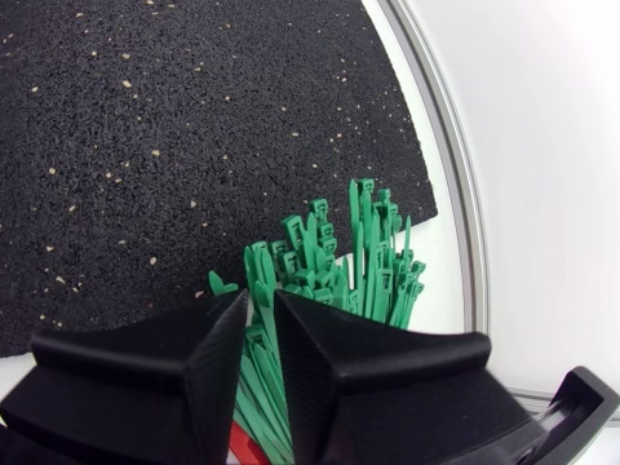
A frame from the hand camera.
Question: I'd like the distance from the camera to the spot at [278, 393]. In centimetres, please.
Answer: I'd say 12.6 centimetres.

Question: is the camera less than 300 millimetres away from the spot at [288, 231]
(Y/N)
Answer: Y

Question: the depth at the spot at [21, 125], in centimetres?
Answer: 11.0 centimetres from the camera.

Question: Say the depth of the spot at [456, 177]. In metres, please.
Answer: Its depth is about 0.408 metres.

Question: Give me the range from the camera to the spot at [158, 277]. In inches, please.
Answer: Estimated at 6.6 inches.

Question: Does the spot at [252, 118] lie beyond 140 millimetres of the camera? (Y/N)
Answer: Y

